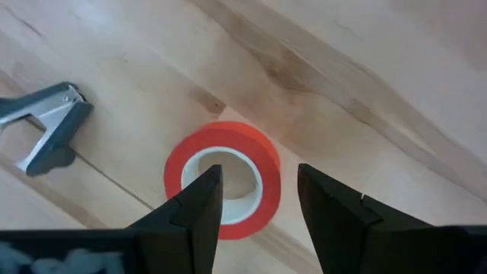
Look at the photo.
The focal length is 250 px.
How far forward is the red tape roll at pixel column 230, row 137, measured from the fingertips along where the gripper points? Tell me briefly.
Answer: It's 0.7in.
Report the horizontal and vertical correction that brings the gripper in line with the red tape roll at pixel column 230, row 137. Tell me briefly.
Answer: Roughly 0.6in left and 0.5in up.
